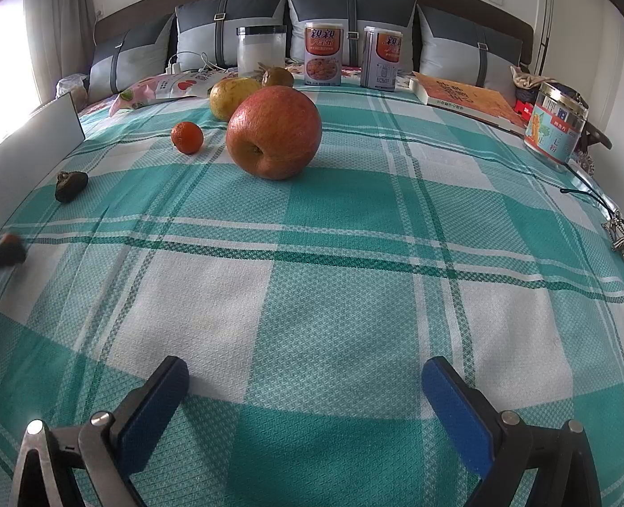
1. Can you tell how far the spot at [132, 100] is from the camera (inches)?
It's 15 inches away.
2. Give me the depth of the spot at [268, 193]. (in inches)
It's about 7 inches away.
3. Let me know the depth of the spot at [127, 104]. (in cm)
Its depth is about 38 centimeters.
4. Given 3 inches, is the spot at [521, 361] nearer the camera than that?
No.
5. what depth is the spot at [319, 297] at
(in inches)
It's 5 inches away.
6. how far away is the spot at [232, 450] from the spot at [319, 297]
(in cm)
It's about 8 centimeters.
